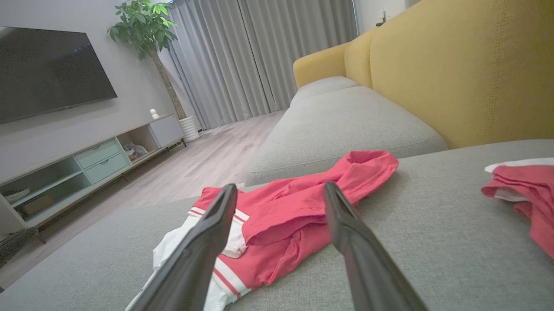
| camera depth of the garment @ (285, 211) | 0.24 m. |
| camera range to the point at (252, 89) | 3.54 m. |
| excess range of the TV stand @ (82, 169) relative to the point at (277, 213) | 1.50 m. |
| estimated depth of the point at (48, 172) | 1.67 m. |
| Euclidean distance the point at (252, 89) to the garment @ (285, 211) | 3.63 m. |
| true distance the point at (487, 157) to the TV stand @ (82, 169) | 2.42 m. |
